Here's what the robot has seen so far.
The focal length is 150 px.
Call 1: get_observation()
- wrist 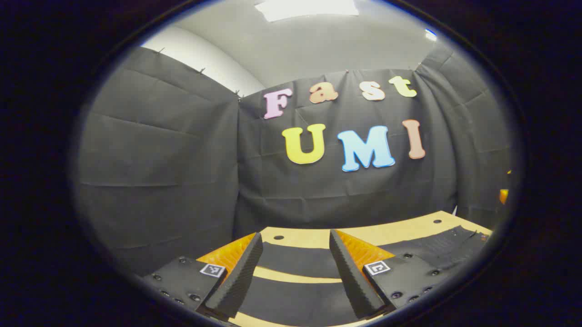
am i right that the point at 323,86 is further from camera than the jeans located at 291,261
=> Yep
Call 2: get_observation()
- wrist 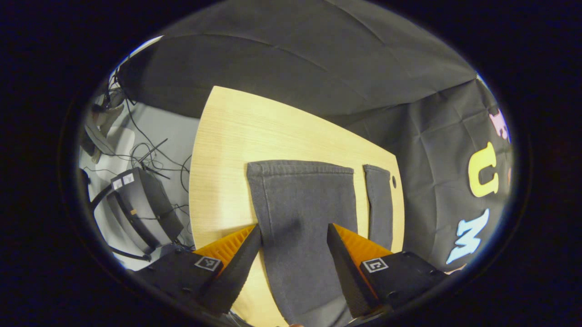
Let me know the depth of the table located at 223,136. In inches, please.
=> 7.7
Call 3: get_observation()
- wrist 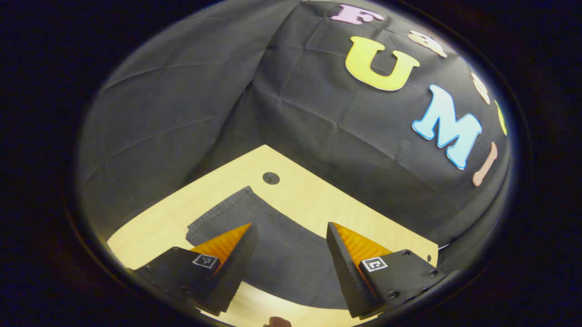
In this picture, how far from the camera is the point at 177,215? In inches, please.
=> 10.1
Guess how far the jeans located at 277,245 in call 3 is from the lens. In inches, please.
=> 11.4
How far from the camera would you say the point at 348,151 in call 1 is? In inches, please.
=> 28.7
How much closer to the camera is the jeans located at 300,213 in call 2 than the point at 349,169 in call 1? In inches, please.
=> 20.4
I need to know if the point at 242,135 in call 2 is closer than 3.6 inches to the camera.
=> Nope
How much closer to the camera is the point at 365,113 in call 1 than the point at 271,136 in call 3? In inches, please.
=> 9.7
